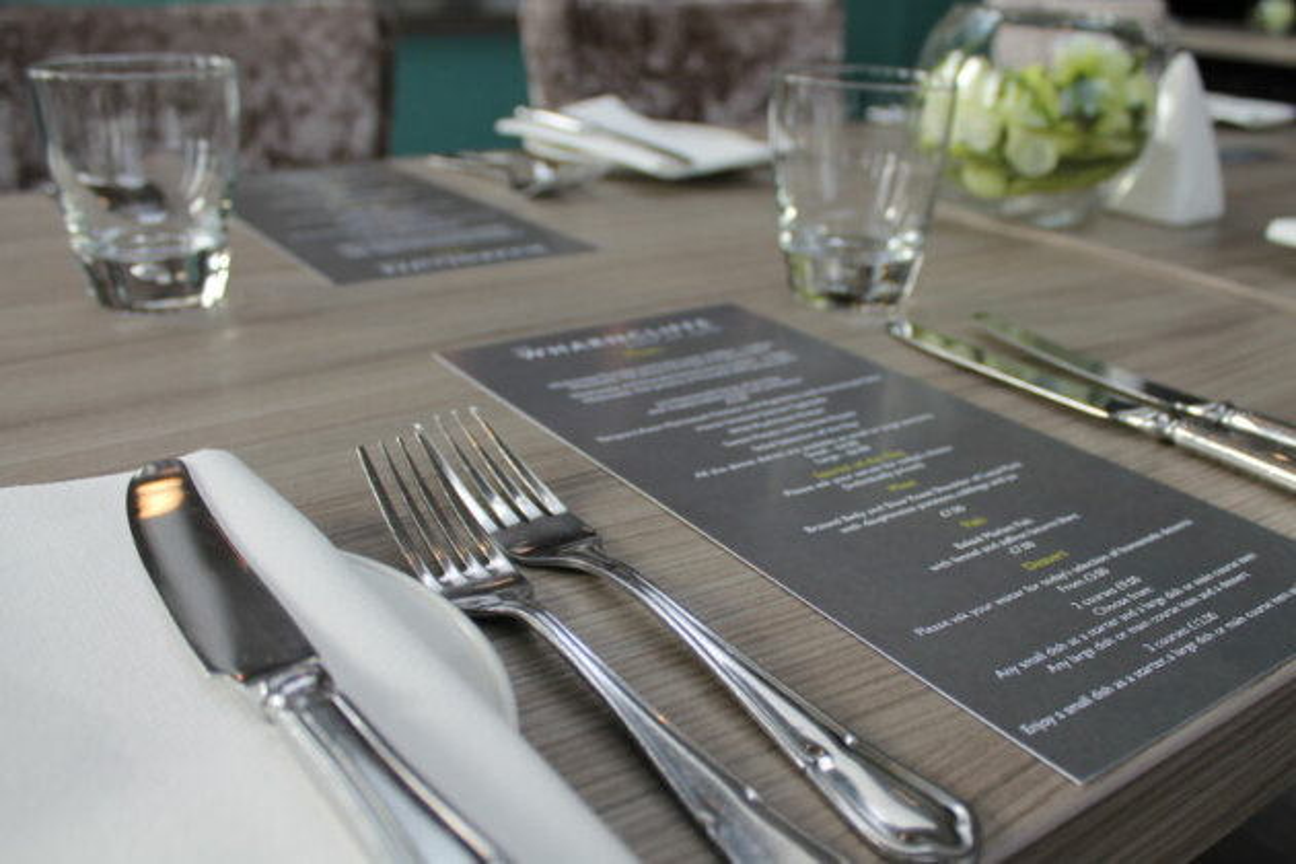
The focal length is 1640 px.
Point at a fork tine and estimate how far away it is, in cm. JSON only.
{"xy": [398, 523], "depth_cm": 48.1}
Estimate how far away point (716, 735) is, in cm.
42.5
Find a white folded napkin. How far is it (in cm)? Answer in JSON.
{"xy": [644, 128], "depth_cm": 90.3}
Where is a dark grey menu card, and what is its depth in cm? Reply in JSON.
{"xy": [383, 225], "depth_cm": 75.4}
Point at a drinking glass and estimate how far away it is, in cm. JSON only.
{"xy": [142, 171], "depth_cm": 62.8}
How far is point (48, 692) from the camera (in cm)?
41.0
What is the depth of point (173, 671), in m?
0.417
